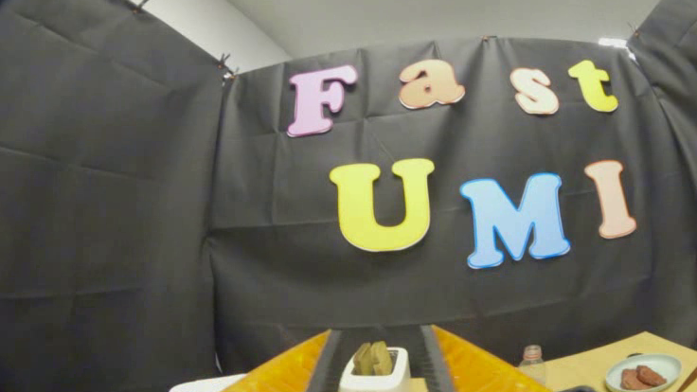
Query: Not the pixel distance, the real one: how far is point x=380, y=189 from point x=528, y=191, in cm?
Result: 51.7
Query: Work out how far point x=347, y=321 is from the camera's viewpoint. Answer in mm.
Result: 937
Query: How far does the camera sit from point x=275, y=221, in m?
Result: 1.110
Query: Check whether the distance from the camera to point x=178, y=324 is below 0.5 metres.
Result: nope
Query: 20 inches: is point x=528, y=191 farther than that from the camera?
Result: yep
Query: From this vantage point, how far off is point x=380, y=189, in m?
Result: 1.034
